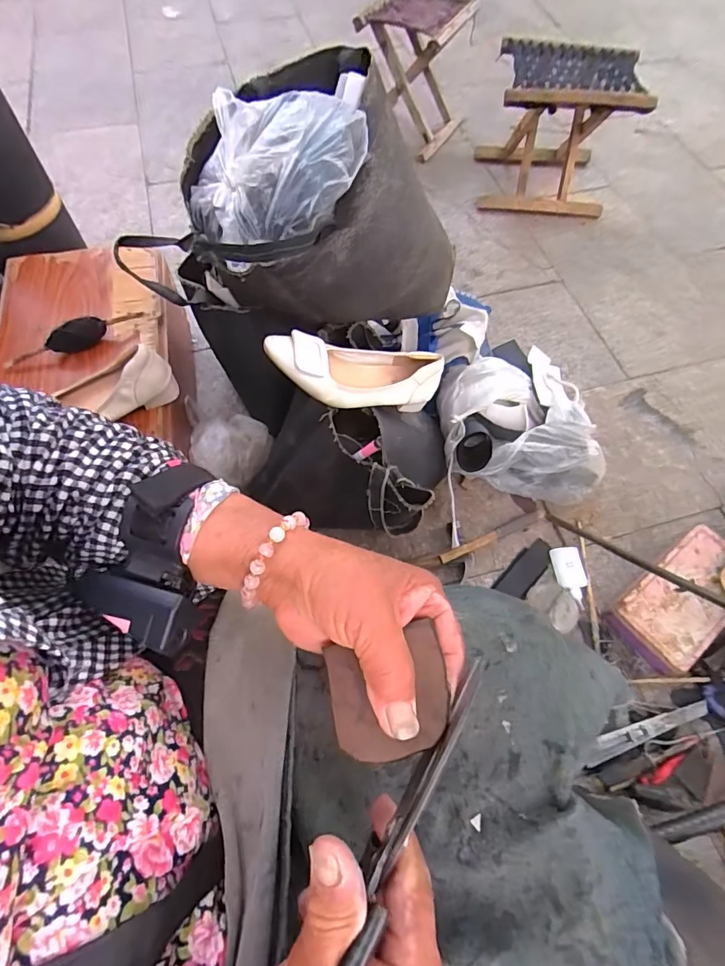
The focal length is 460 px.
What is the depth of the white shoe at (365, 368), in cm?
60.7
